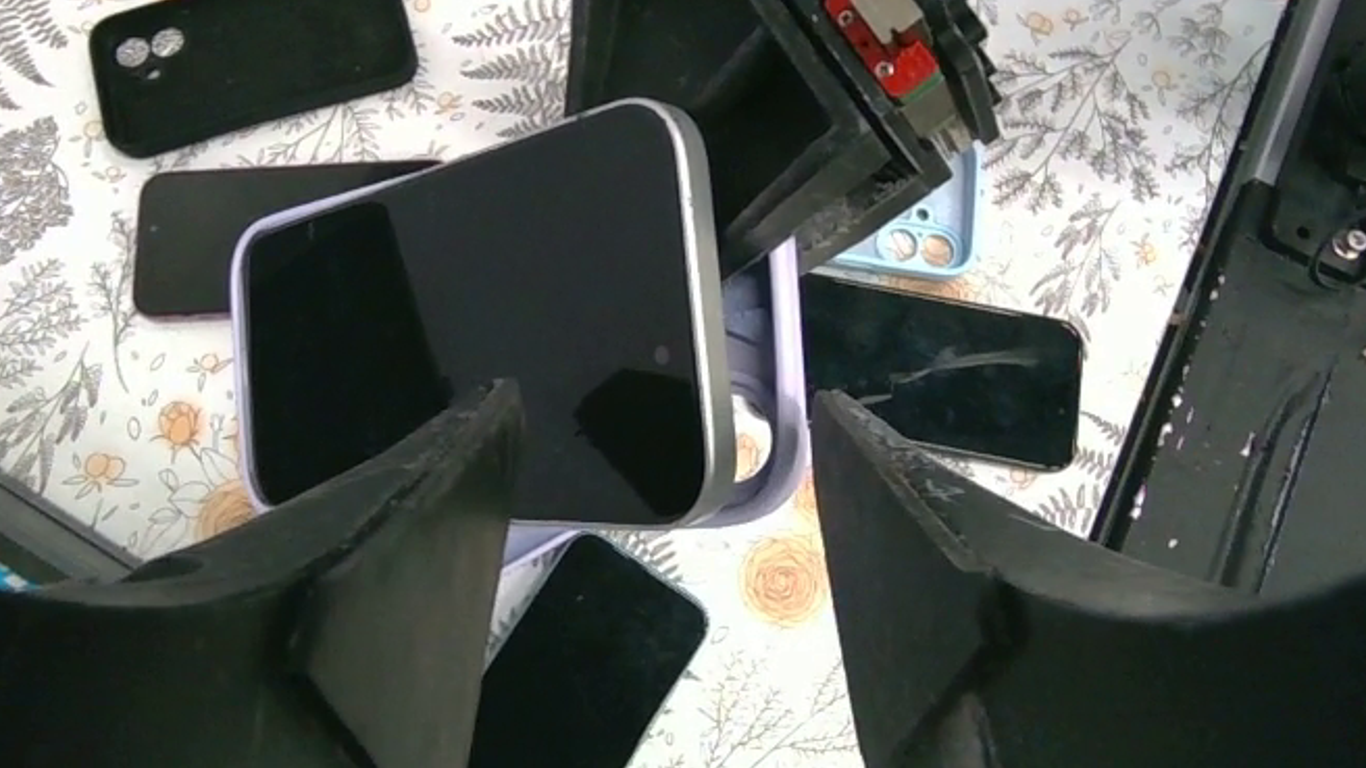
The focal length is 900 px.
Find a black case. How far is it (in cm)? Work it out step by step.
Location: (298, 38)
Endpoints: (98, 94), (403, 9)
Apparent size = √((403 − 98)² + (94 − 9)²) = 317 px
True size ≈ 15.4 cm
Distance from the camera = focal length × true size ÷ apparent size = 900 × 15.4 ÷ 317 = 43.7 cm
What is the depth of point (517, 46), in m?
0.450
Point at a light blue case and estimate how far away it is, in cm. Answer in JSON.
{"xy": [925, 246], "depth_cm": 42.9}
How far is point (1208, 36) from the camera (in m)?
0.462
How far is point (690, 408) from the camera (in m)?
0.139
